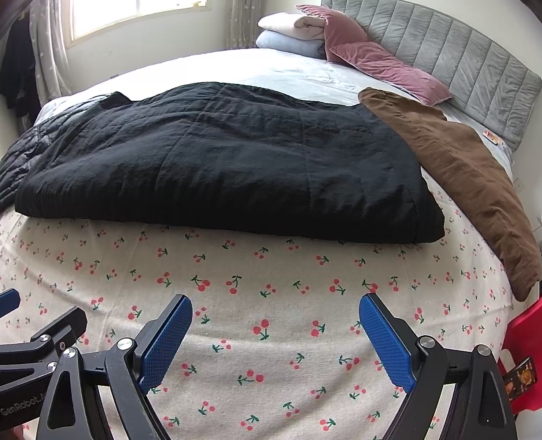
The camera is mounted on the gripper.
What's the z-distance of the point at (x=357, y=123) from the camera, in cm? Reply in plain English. The distance between the lens and the point at (x=357, y=123) is 30.8 cm.
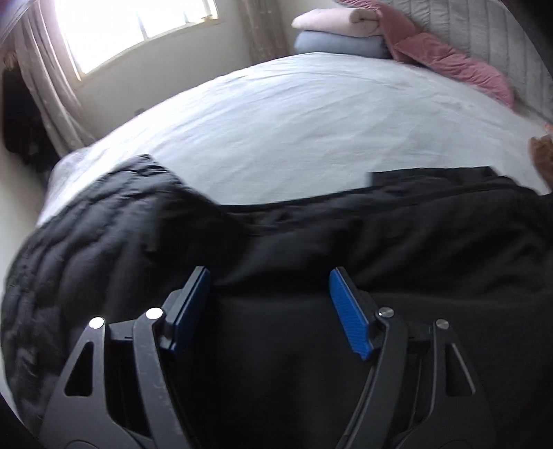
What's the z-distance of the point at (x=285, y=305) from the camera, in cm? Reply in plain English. The distance between the lens and the point at (x=285, y=305) is 11.7 cm.
